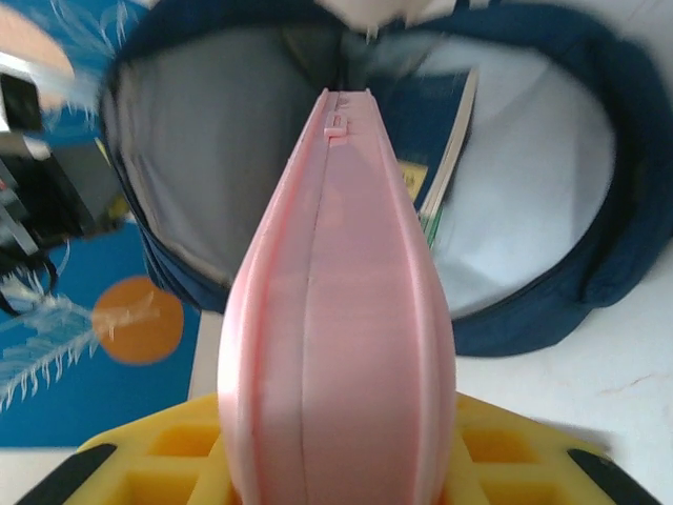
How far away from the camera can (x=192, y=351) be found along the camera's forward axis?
799 mm

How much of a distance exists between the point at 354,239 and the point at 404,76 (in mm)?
357

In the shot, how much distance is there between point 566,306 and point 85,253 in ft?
2.56

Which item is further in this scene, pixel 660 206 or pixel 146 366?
pixel 146 366

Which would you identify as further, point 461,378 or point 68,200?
point 461,378

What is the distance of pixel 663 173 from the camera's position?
24.1cm

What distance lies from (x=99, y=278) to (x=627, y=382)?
793 mm

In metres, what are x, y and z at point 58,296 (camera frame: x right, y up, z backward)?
(-0.484, -0.076, -0.718)

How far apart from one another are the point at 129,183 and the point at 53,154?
69 millimetres

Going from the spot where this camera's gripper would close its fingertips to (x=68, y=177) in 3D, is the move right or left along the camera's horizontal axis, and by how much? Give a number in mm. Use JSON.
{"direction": "left", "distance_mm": 190}

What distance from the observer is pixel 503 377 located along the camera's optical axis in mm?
326

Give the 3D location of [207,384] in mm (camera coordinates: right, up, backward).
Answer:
(-245, -255, -797)

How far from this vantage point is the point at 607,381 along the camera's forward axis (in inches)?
10.19

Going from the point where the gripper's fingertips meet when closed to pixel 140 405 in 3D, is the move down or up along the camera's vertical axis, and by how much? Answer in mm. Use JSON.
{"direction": "down", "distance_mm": 241}

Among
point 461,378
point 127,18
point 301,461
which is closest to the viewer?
point 301,461

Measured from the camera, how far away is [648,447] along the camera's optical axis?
0.23 metres

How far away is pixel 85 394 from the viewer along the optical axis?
0.70 meters

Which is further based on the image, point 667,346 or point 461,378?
point 461,378

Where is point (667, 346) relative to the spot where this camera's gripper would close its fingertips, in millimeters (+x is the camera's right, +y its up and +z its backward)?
(190, -20, -141)

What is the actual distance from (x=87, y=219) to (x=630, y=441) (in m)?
0.38

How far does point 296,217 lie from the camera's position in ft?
0.22

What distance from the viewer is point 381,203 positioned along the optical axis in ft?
0.23

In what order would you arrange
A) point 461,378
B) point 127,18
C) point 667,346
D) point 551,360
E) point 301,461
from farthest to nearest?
point 127,18
point 461,378
point 551,360
point 667,346
point 301,461

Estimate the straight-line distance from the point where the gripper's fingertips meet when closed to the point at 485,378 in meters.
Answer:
0.29

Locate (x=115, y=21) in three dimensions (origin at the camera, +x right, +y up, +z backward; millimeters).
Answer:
(-353, 371, -658)

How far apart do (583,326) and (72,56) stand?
887 millimetres

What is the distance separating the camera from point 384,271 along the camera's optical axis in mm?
60
